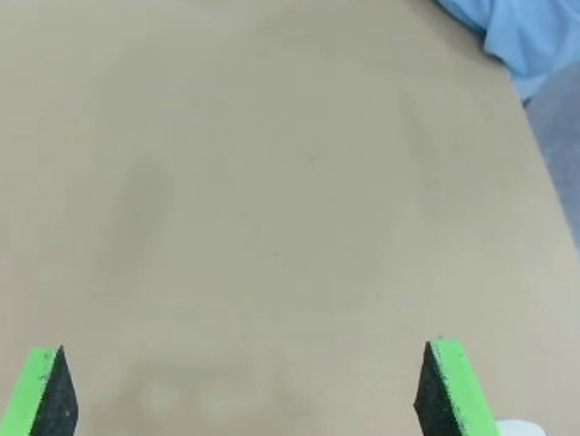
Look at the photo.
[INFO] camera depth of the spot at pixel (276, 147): 50.7 cm
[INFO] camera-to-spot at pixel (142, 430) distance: 42.6 cm
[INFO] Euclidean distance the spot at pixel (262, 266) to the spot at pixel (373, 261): 9.0 cm
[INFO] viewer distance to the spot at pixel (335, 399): 46.0 cm
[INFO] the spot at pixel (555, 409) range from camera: 49.3 cm
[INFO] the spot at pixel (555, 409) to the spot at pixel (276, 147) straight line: 33.4 cm
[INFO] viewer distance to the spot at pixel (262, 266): 47.8 cm
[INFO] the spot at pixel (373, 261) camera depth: 49.6 cm
